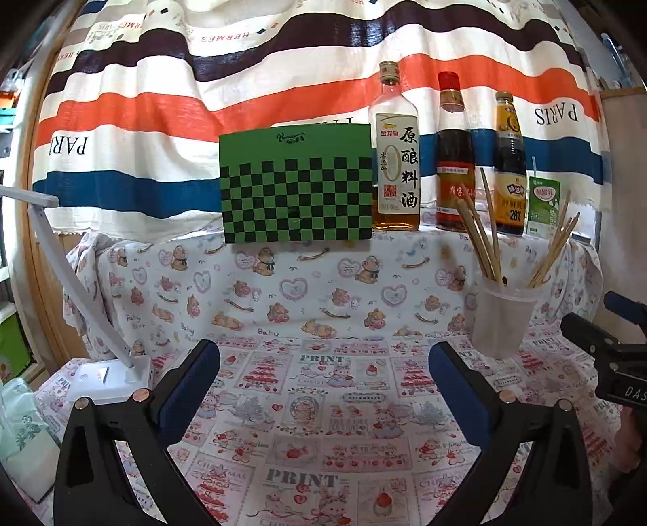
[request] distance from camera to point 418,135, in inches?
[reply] 11.0 inches.
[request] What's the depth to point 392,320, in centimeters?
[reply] Estimated at 33.1 centimeters.
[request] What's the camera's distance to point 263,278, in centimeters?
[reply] It's roughly 31.5 centimeters from the lens.
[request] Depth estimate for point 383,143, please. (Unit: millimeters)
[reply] Looks like 287 millimeters.
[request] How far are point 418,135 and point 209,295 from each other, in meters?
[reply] About 0.360 meters, straight-line.
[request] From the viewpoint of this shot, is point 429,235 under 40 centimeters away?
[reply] yes
